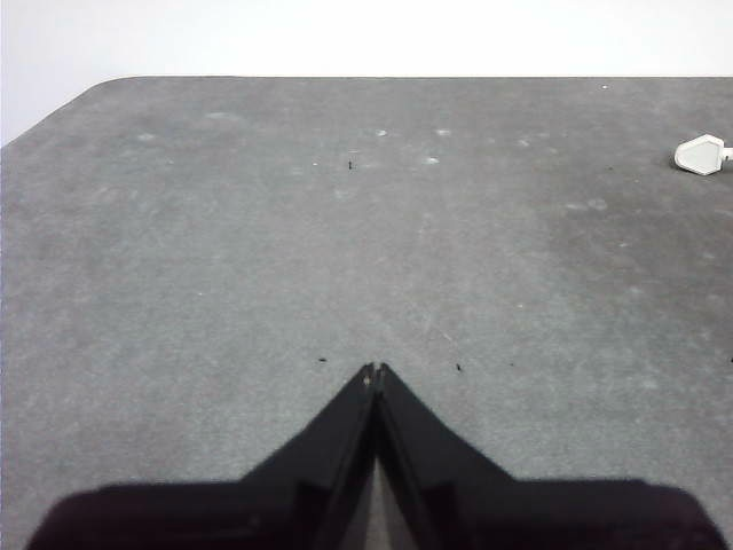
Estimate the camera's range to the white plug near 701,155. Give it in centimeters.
Around 44.8 centimeters.
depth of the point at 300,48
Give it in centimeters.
I'd say 66.6 centimeters.
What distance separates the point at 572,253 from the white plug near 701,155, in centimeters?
approx 19.5 centimeters
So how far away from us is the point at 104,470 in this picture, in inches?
The camera is 8.8 inches from the point at 104,470.
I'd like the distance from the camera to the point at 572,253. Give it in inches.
It's roughly 13.9 inches from the lens.
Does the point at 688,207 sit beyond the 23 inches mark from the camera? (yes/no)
No
